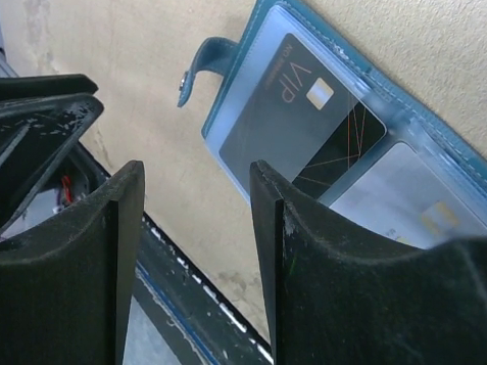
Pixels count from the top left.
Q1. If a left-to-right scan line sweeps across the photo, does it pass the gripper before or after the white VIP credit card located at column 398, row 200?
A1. before

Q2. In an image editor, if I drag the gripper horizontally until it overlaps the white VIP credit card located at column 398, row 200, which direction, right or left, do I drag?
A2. right

